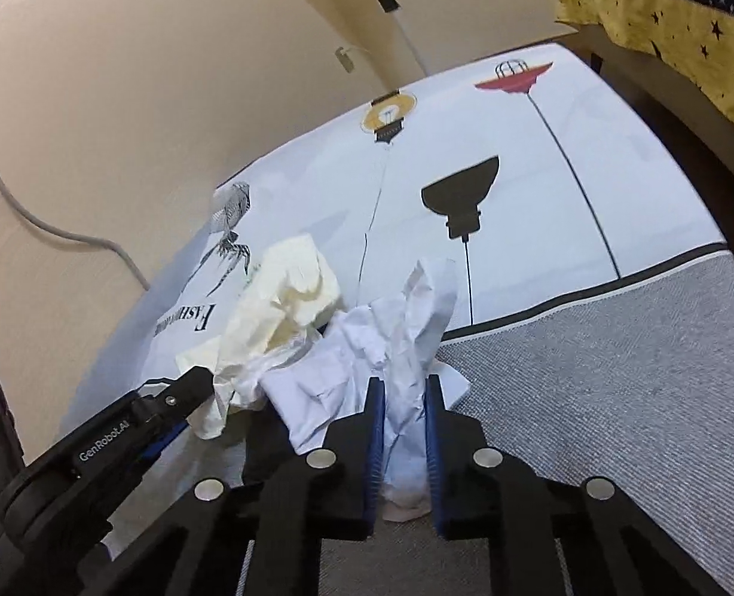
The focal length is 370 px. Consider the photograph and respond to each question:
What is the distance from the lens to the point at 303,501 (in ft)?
0.21

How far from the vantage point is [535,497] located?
5.9 cm

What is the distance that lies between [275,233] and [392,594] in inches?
11.80

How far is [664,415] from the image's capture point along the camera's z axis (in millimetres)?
82

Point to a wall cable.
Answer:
(14,206)

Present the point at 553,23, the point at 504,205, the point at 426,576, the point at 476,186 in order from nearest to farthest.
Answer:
1. the point at 426,576
2. the point at 504,205
3. the point at 476,186
4. the point at 553,23

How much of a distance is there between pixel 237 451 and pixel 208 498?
0.14 meters

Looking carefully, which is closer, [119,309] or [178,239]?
[119,309]

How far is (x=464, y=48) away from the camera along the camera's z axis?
1098 mm

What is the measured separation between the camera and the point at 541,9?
0.91 meters

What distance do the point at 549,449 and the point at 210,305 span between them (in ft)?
0.98

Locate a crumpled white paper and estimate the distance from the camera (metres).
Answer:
(396, 339), 0.123 metres

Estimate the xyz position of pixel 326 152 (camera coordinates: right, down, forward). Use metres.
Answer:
(-0.047, -0.157, 0.376)

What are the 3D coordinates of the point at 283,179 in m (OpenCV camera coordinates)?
(-0.099, -0.138, 0.405)

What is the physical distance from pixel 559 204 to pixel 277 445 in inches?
7.31

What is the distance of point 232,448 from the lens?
19.0 cm

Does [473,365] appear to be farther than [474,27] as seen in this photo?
No

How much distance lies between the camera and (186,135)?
1.515 ft

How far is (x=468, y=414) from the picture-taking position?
128 millimetres

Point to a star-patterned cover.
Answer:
(731, 9)
